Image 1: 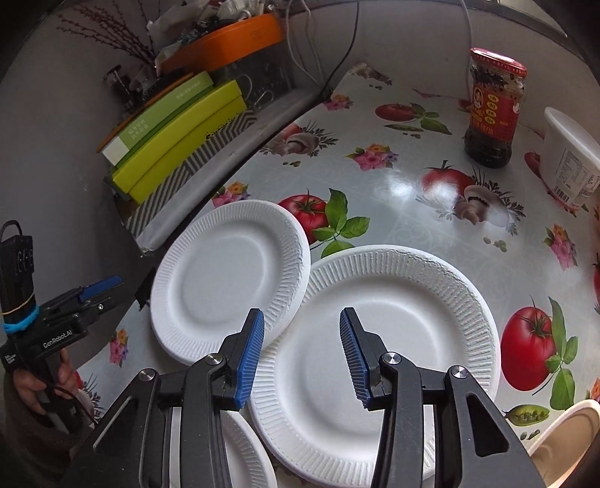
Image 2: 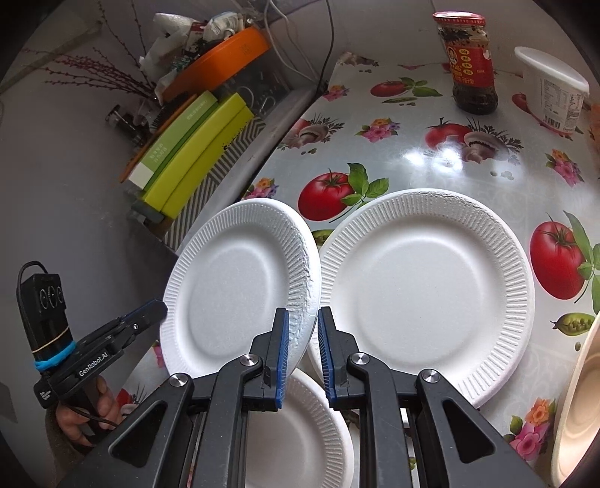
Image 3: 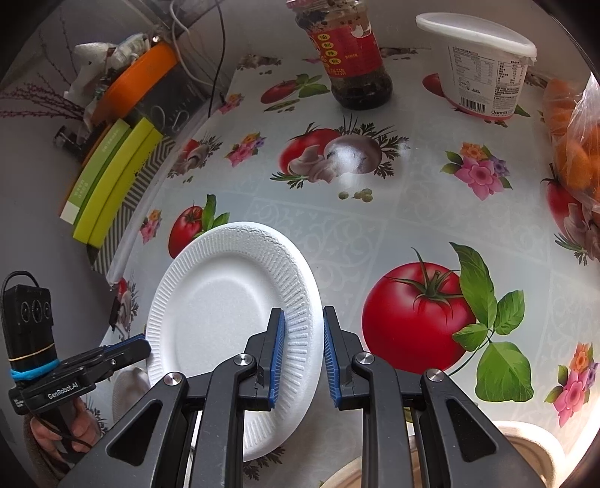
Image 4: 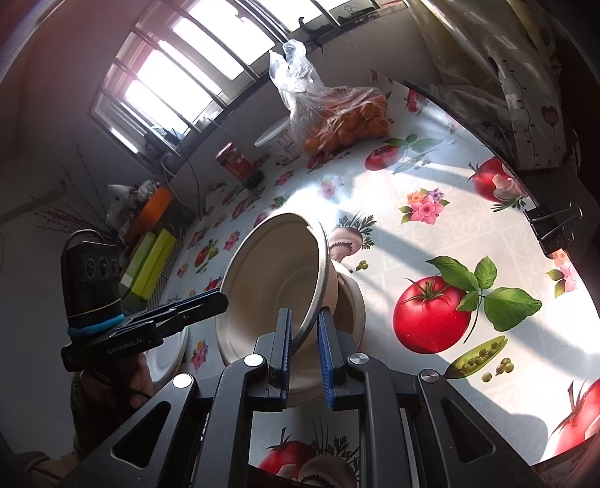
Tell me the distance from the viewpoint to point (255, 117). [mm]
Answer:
613
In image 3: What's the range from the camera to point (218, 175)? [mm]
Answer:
258
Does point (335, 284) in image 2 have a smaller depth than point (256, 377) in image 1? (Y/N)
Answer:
N
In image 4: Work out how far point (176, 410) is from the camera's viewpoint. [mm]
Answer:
51
